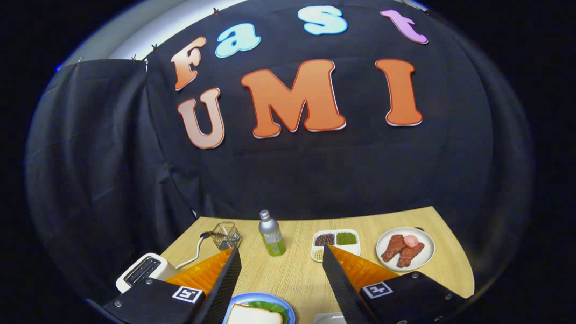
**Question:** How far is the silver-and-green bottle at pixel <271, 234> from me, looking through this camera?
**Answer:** 479 mm

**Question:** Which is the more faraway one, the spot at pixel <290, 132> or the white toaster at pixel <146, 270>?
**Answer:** the spot at pixel <290, 132>

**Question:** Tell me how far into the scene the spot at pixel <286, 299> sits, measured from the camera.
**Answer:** 321 mm

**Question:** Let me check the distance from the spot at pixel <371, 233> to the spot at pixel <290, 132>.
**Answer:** 524 mm

